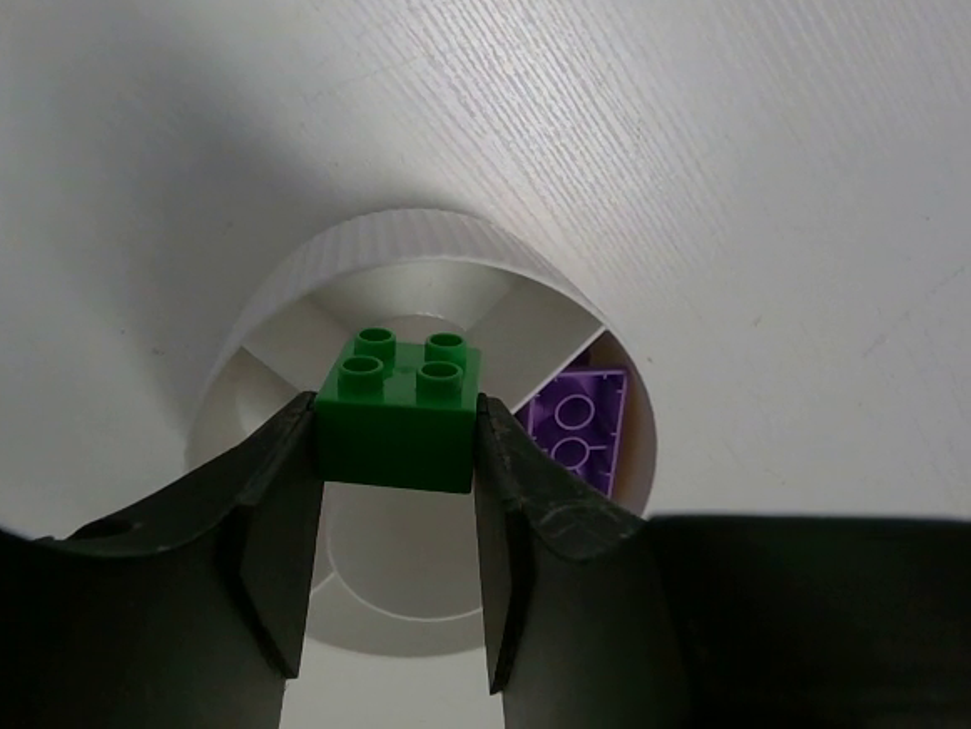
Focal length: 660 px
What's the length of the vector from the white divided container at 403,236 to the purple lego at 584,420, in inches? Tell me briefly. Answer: approx 3.3 inches
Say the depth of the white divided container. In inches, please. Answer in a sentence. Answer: That's 7.9 inches.
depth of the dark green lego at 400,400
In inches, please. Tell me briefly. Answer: About 5.2 inches.
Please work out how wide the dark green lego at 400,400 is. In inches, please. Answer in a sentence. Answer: I'd estimate 1.3 inches.
